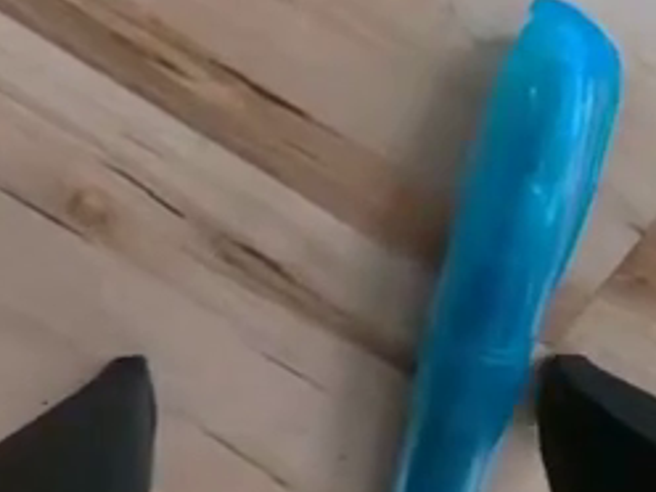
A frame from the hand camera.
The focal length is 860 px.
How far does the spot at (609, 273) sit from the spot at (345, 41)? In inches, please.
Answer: Taking depth into account, the spot at (345, 41) and the spot at (609, 273) are 1.4 inches apart.
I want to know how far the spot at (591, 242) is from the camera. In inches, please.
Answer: The camera is separated from the spot at (591, 242) by 3.3 inches.
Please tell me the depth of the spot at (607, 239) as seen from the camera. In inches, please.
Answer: The spot at (607, 239) sits 3.3 inches from the camera.
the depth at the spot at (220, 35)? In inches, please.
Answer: The spot at (220, 35) is at a depth of 2.9 inches.
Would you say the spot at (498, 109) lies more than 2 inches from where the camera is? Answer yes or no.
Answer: yes
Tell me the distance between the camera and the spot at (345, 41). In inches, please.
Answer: The spot at (345, 41) sits 2.9 inches from the camera.
